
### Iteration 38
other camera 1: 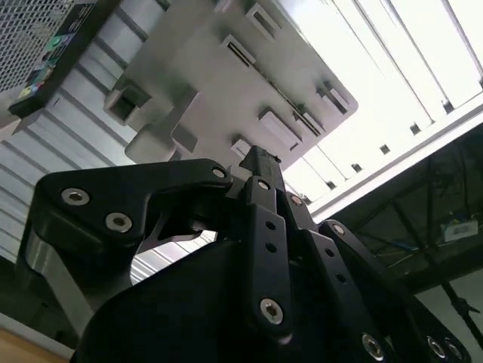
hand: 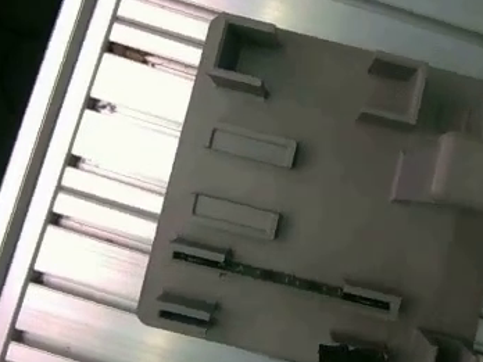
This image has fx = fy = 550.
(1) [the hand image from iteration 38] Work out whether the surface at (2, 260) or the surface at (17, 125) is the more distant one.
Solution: It would be the surface at (17, 125).

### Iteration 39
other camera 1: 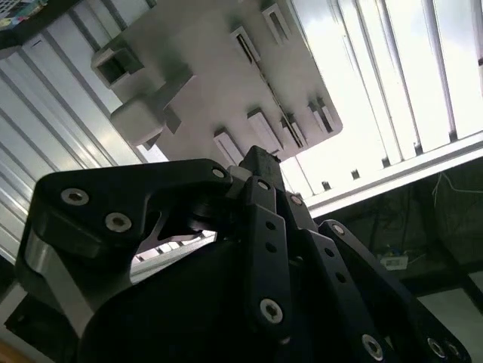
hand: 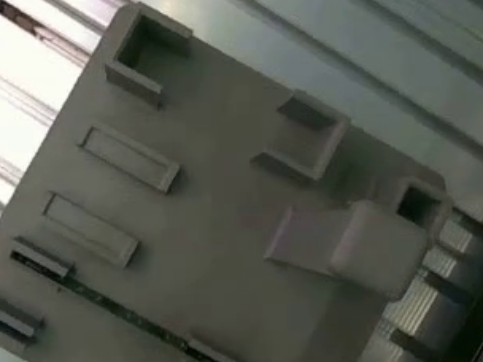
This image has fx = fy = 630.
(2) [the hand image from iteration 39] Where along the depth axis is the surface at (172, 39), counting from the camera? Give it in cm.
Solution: Approximately 33.8 centimeters.
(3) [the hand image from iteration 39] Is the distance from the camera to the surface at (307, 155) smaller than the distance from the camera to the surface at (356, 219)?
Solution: No
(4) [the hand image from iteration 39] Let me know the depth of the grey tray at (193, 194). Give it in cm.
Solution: Roughly 35.6 centimeters.
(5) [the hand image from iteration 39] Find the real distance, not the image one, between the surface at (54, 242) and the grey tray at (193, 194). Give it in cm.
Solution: 8.2 centimeters
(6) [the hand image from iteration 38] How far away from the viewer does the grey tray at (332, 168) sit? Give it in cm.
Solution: The depth is 35.2 centimeters.
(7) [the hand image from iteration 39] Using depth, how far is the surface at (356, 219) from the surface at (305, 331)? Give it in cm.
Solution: About 15.2 centimeters, straight-line.
